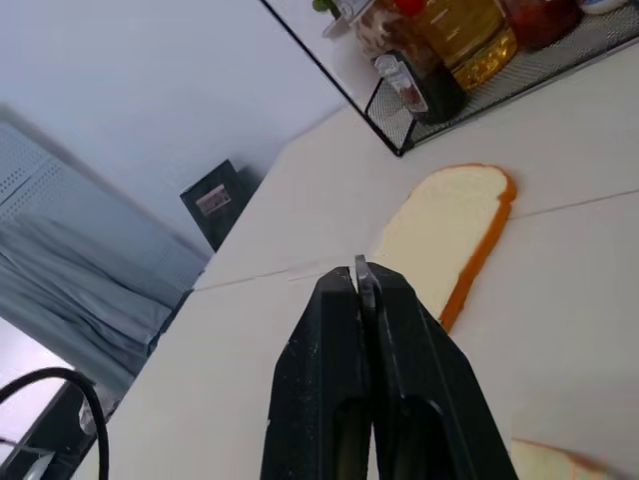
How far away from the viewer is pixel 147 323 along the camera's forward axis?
1341mm

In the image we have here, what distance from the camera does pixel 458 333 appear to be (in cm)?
23.7

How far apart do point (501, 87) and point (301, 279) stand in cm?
27.6

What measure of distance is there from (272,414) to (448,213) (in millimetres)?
265

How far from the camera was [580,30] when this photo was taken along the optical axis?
33.9 centimetres

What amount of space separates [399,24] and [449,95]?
0.275 feet

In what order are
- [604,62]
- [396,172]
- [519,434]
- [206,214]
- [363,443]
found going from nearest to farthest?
[363,443] → [519,434] → [604,62] → [396,172] → [206,214]

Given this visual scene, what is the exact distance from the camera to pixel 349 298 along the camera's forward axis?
77 mm

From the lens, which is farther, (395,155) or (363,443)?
(395,155)

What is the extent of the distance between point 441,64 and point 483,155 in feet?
0.37

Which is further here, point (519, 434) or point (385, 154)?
point (385, 154)

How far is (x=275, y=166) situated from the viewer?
83.6 cm

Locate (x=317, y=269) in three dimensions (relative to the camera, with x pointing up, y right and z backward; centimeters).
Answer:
(-2.9, 0.4, -41.6)

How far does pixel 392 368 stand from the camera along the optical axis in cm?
6.3

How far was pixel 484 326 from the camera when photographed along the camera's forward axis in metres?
0.23

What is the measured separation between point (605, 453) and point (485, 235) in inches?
5.45

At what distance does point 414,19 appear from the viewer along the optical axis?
1.240ft

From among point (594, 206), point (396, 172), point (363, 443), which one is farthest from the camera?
point (396, 172)

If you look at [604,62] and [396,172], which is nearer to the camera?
[604,62]

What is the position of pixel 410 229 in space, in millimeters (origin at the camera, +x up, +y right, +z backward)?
(10, 79, -320)

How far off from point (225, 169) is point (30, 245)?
72.6 centimetres

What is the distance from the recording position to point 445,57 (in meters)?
0.40

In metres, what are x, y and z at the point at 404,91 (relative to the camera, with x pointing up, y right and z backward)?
(0.159, 0.097, -0.416)
